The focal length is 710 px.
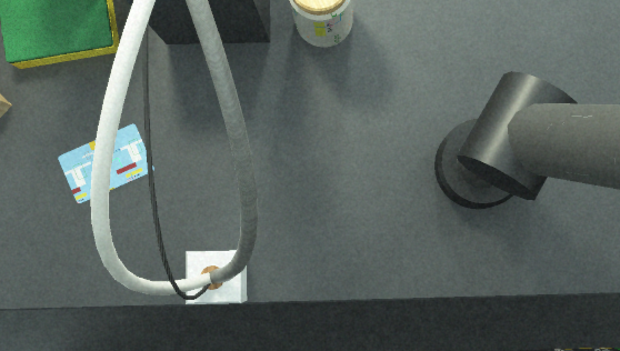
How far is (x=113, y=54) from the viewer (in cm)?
76.0

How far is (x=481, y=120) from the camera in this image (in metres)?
0.53

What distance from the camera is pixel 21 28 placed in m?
0.74

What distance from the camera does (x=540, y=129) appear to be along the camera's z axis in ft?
1.53

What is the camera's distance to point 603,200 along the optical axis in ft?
2.33

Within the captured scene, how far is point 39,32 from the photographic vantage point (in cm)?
73.9

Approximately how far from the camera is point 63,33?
737 millimetres

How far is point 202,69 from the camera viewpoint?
75.2cm

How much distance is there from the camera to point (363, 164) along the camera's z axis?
73.0 cm
